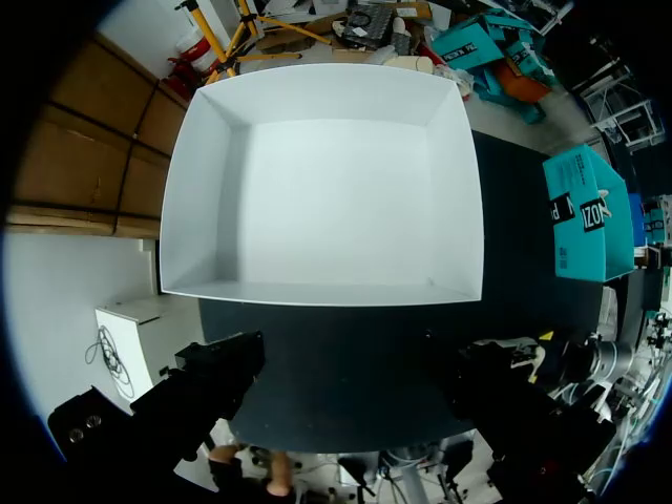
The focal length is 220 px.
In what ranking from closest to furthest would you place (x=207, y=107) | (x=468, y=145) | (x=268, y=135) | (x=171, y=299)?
(x=468, y=145) < (x=207, y=107) < (x=268, y=135) < (x=171, y=299)

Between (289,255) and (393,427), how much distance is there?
399mm

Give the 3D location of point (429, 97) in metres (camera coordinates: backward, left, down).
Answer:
(-0.249, -0.126, -0.246)

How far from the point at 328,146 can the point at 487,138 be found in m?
0.337

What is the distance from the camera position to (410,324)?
1.143ft

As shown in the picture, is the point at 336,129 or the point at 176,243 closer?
the point at 176,243

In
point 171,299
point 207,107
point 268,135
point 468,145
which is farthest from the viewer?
point 171,299

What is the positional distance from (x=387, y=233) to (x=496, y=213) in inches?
8.91

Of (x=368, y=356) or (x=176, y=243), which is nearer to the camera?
(x=176, y=243)

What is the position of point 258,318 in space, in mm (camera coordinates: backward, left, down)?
(-344, 147, 98)

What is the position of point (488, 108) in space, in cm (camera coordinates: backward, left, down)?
(-72.6, -70.4, -74.8)

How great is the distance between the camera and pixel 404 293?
0.266 meters

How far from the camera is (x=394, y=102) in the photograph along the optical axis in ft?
0.913

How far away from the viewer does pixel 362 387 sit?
349 millimetres

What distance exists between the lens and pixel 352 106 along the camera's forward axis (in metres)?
0.299

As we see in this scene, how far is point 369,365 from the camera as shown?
34.9 centimetres

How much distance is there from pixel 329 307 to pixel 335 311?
0.012 m

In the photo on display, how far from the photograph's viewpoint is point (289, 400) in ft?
1.142

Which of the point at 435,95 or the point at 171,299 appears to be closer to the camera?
the point at 435,95

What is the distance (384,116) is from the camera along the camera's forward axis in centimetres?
32.3

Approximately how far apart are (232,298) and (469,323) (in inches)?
15.10

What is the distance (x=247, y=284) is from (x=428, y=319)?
303mm

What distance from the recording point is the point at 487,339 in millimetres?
351
